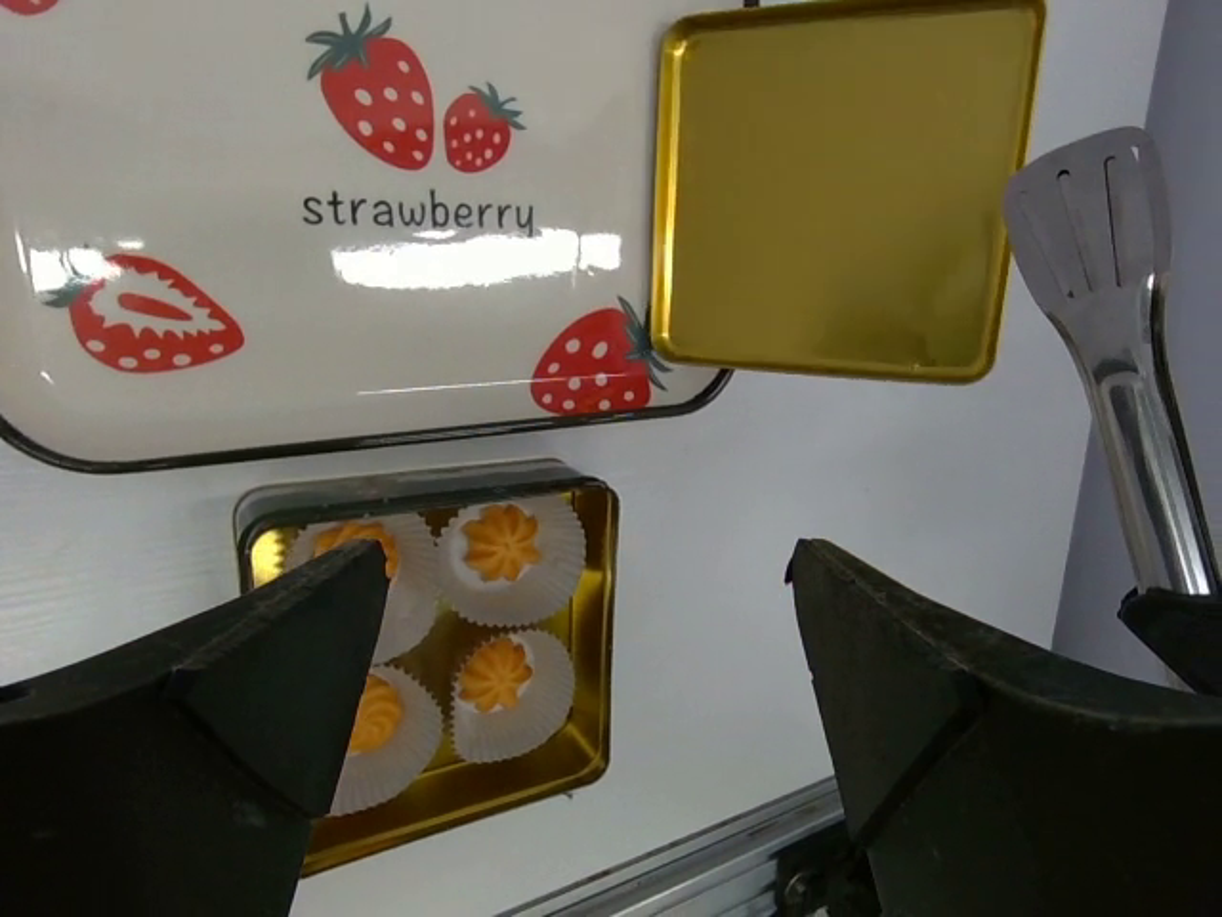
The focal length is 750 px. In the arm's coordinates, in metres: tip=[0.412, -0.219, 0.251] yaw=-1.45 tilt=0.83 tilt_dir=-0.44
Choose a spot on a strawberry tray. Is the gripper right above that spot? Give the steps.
Strawberry tray: pixel (363, 234)
Spot straight below the gripper: (351, 413)
Gap right in the image ≈ 0.011 m
Gap up in the image ≈ 0.079 m
Image right, in the arm's axes = (cos(yaw), sin(yaw)) = (cos(-1.45), sin(-1.45)) = (0.121, -0.993)
Image up, in the arm's axes = (-sin(yaw), cos(yaw)) = (0.993, 0.121)
Move = gap right · image right + gap up · image up = 0.011 · (0.121, -0.993) + 0.079 · (0.993, 0.121) = (0.080, -0.001) m
New position = tip + move = (0.412, -0.219) + (0.080, -0.001) = (0.492, -0.220) m
Distance to move = √(0.080² + (-0.001)²) = 0.080 m
Lined up (within 0.02 m)? 0.080 ≥ 0.02, so no
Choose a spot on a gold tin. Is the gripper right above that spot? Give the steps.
Gold tin: pixel (842, 138)
Spot straight below the gripper: (351, 413)
Gap right in the image ≈ 0.213 m
Gap up in the image ≈ 0.124 m
Image right, in the arm's axes = (cos(yaw), sin(yaw)) = (cos(-1.45), sin(-1.45)) = (0.121, -0.993)
Image up, in the arm's axes = (-sin(yaw), cos(yaw)) = (0.993, 0.121)
Move = gap right · image right + gap up · image up = 0.213 · (0.121, -0.993) + 0.124 · (0.993, 0.121) = (0.149, -0.197) m
New position = tip + move = (0.412, -0.219) + (0.149, -0.197) = (0.561, -0.416) m
Distance to move = √(0.149² + (-0.197)²) = 0.247 m
Lined up (within 0.02 m)? 0.247 ≥ 0.02, so no
